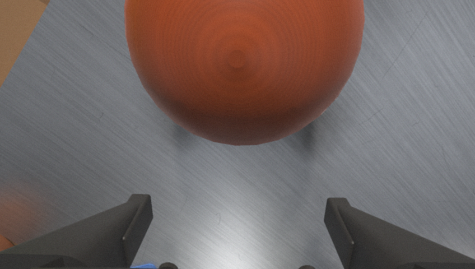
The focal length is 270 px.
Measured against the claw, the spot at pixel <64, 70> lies left.
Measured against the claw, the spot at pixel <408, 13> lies right.
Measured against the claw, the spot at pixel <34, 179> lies left.
